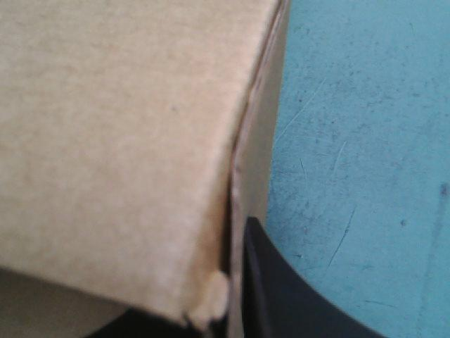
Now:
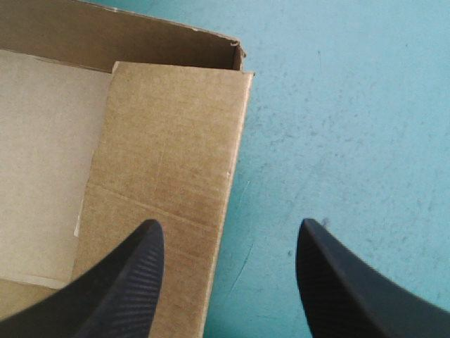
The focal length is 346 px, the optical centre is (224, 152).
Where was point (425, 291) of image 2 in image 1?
out of view
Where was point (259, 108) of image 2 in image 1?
[351, 72]
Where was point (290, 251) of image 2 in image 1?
[403, 221]
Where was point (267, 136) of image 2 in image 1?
[362, 99]
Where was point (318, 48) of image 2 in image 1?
[410, 20]
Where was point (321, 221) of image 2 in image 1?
[439, 187]
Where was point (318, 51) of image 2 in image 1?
[411, 23]
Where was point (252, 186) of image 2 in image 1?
[349, 147]
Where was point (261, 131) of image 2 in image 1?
[355, 93]
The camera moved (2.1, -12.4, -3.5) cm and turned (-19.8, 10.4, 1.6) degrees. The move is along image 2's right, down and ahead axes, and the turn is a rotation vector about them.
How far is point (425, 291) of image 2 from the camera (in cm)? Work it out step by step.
Match in image 1: out of view, so can't triangulate
Depth by eye: about 29.2 cm
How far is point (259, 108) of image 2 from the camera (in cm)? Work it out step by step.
Match in image 1: (351, 72)
Lens distortion: small
Without the rotation = (351, 72) rotated by (19.8, -10.4, -1.6) degrees = (293, -66)
Disparity in y = -66 - 108 = -174 px
Pixels from centre = -66 - 152 = -218 px
Depth = (focal length * move down - pixels from centre * move ahead) / disparity = (346 * (-12.4) - (-218) * (-3.5)) / (-174) = (-4290.4 - 763) / (-174) = -5053.4 / (-174) = 29.0 cm
